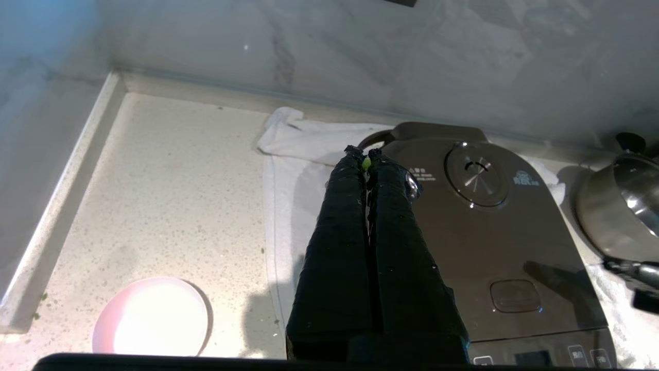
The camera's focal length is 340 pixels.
the shiny steel pan @ (618,206) depth from viewpoint: 25 in
deeper of the spot at pixel (371,32) and the spot at pixel (473,215): The spot at pixel (371,32)
measured distance the spot at pixel (473,215) to the shiny steel pan @ (618,206): 18 in
sensor-to-spot at pixel (541,63) distance: 25 in
